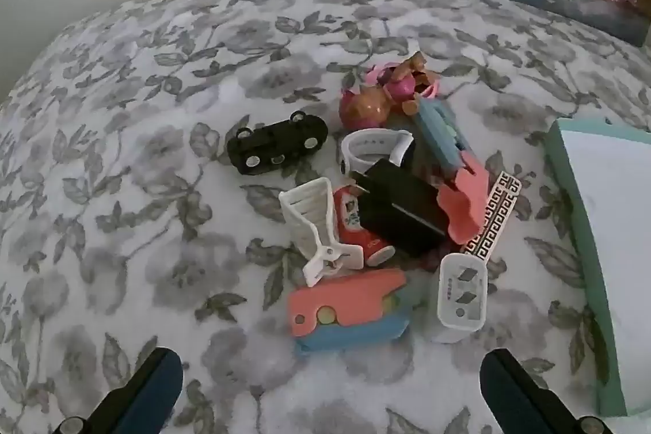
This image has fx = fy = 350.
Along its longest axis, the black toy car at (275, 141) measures 0.075 meters.
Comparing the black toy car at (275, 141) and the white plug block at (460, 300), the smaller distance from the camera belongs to the white plug block.
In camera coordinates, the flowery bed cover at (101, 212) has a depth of 0.266 meters.
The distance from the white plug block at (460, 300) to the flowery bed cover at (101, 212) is 0.292 meters.
